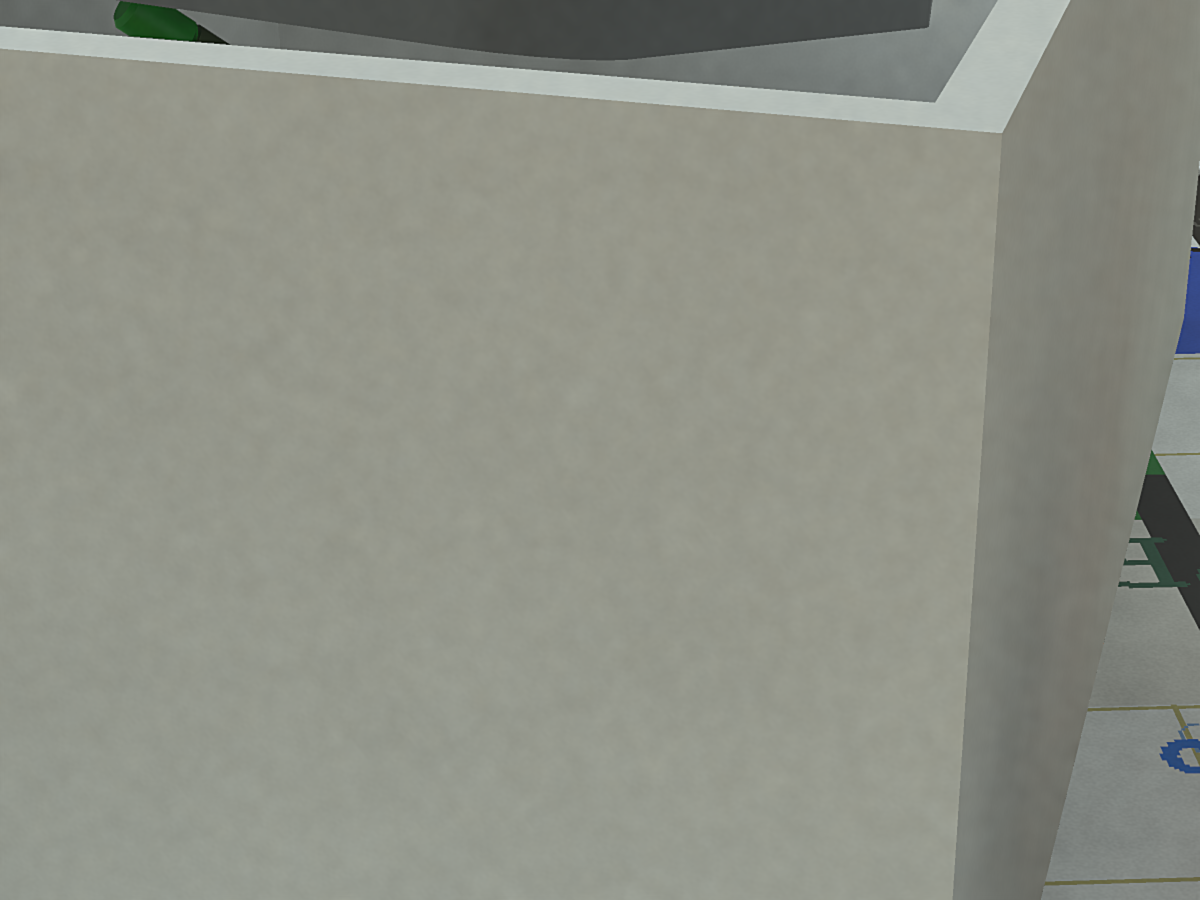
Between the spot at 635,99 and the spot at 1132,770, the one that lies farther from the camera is the spot at 1132,770.
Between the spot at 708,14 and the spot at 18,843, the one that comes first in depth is the spot at 18,843.
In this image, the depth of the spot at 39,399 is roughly 0.29 metres.
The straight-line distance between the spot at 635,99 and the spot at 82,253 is 0.07 metres.
